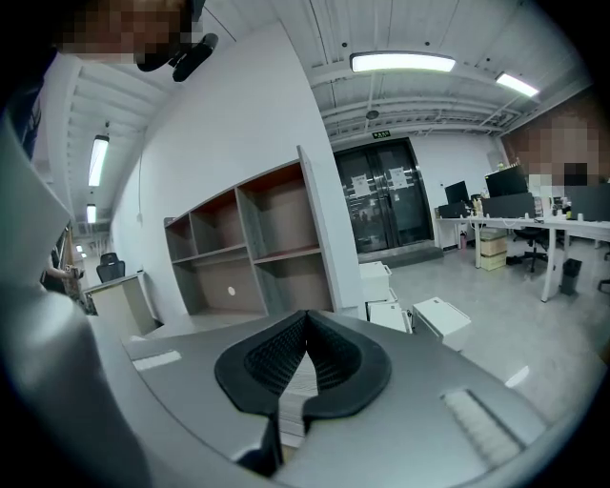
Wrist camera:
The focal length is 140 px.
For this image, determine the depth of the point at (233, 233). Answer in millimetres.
638 mm.

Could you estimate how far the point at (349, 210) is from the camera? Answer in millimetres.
3028 mm.

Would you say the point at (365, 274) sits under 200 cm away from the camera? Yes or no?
Yes.

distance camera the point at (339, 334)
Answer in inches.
2.8 in.

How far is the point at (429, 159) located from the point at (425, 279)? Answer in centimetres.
260.7 cm.

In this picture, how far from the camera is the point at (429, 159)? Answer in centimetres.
234.0 cm.

